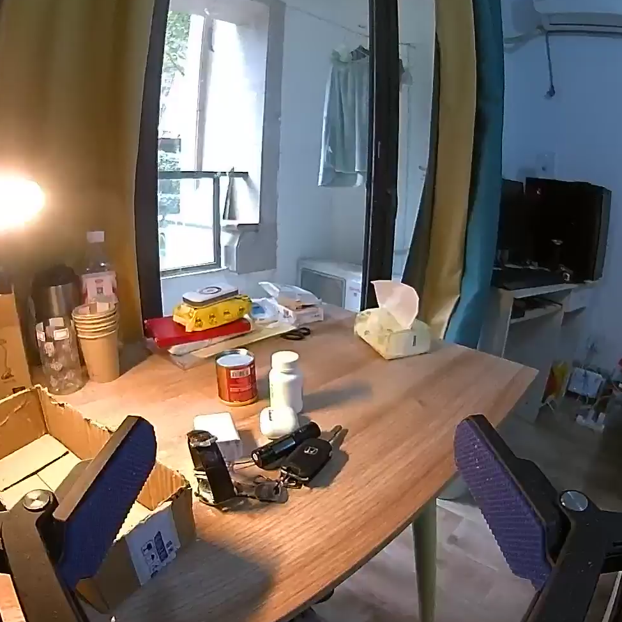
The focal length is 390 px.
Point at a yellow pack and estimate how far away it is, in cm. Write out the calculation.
Pixel: (219, 313)
Opposite edges: (173, 318), (251, 309)
Size in pixels = sqrt((251 - 173)^2 + (318 - 309)^2) = 79 px
Actual size: about 14.6 cm
Distance = focal length * actual size / size in pixels = 390 * 14.6 / 79 = 72.1 cm
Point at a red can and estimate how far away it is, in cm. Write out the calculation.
Pixel: (237, 377)
Opposite edges: (233, 349), (238, 405)
Size in pixels = sqrt((238 - 233)^2 + (405 - 349)^2) = 56 px
Actual size: about 7.7 cm
Distance = focal length * actual size / size in pixels = 390 * 7.7 / 56 = 53.6 cm
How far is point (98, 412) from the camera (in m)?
0.475
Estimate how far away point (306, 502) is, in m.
0.346
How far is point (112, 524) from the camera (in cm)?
8.0
